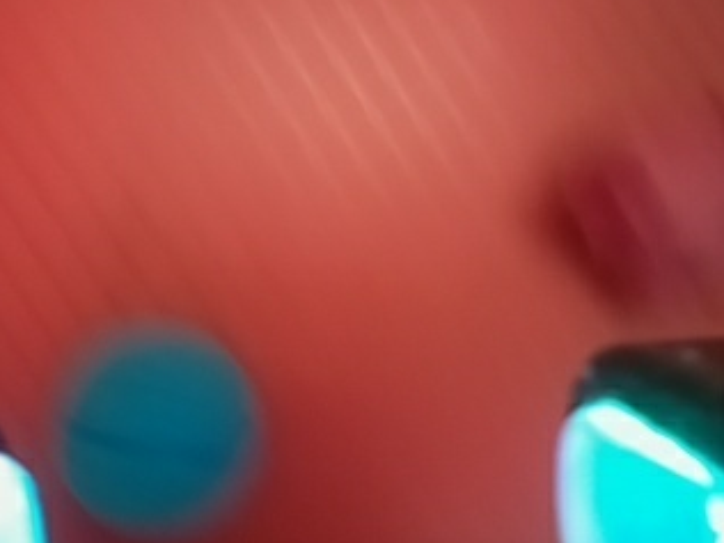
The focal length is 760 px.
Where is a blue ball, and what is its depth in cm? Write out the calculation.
Position in the image: (154, 429)
Edges: (159, 333), (159, 534)
Size in pixels = 534 - 333 = 201 px
Real size ≈ 4.6 cm
Distance from the camera = focal length × real size / size in pixels = 760 × 4.6 / 201 = 17.4 cm
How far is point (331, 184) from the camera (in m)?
0.18
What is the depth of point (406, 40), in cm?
18.0
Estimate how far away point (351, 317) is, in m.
0.18
